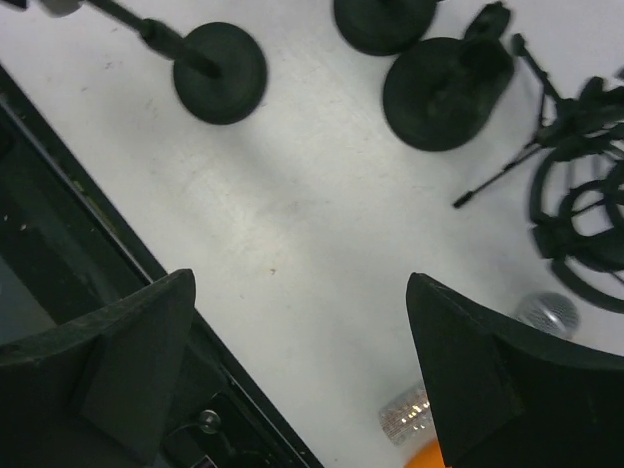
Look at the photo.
Input: what's the real distance the point at x=513, y=187 to the point at x=125, y=57
Output: around 46.7 centimetres
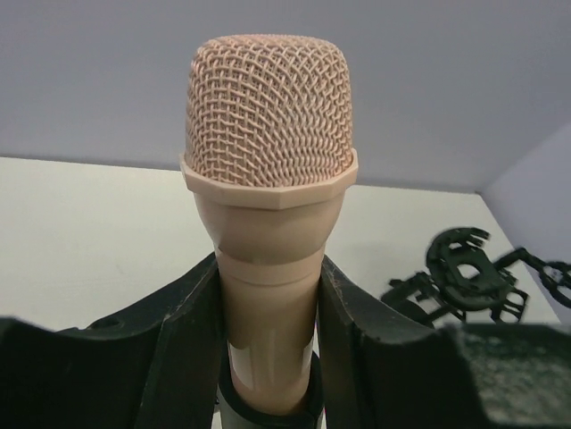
Input: what's the real distance the point at x=112, y=327 to the point at x=388, y=132
Output: around 68.8 centimetres
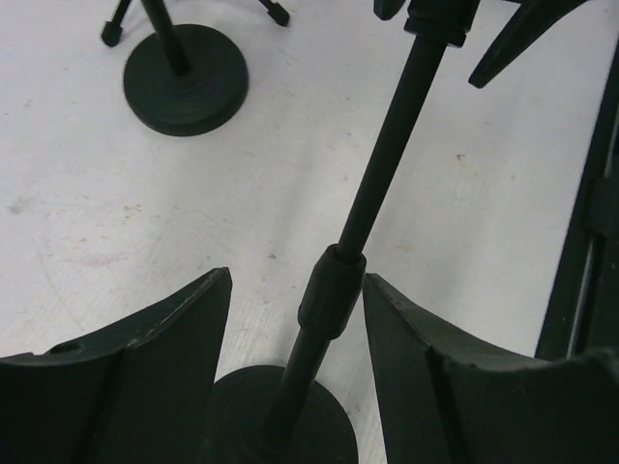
Input: what's the real distance the point at x=272, y=16 to the point at x=81, y=448
Output: around 40.0 centimetres
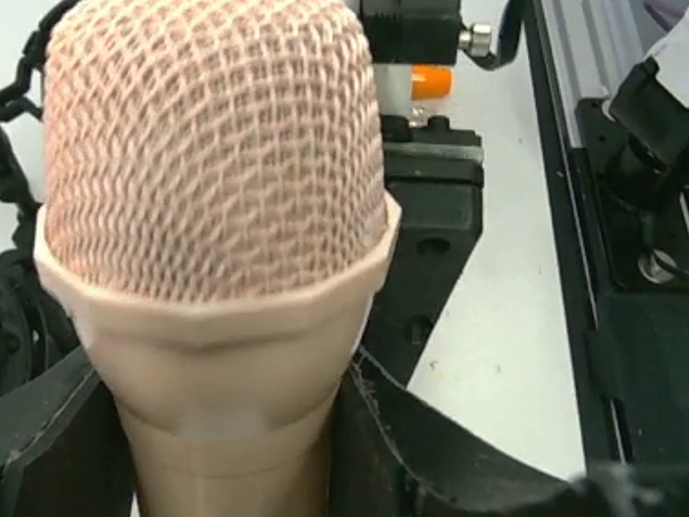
Input: what's the real distance the point at x=108, y=72 to the point at x=640, y=382
Output: around 57.0 centimetres
